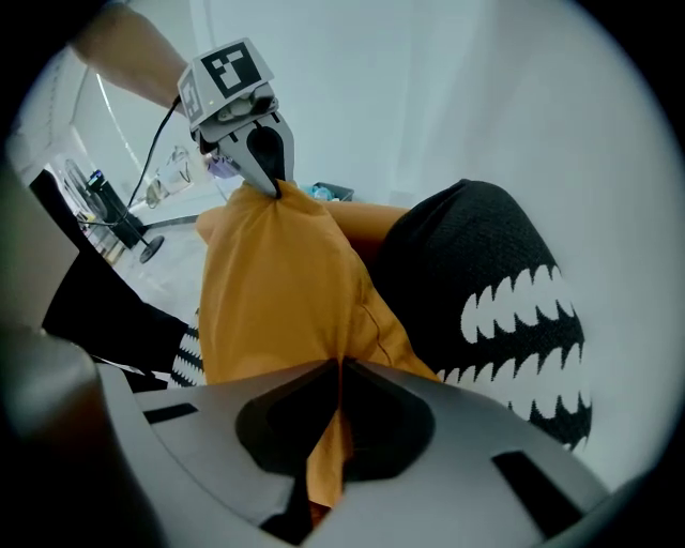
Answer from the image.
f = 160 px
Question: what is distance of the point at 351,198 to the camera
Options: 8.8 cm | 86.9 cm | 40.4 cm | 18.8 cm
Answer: 86.9 cm

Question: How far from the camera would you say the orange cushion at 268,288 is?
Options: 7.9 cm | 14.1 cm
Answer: 14.1 cm

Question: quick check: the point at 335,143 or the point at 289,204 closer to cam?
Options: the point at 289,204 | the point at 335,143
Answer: the point at 289,204

